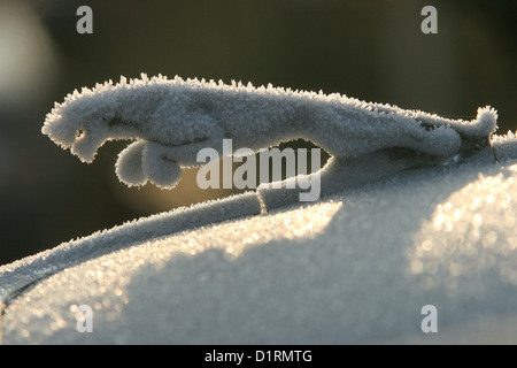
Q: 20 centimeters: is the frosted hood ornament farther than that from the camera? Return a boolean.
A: true
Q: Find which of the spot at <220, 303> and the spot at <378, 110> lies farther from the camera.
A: the spot at <378, 110>
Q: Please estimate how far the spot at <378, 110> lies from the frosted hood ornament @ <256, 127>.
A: ~5.2 centimeters
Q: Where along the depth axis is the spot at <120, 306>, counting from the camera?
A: ~32.7 centimeters
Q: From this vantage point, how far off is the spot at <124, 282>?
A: ~34.2 centimeters
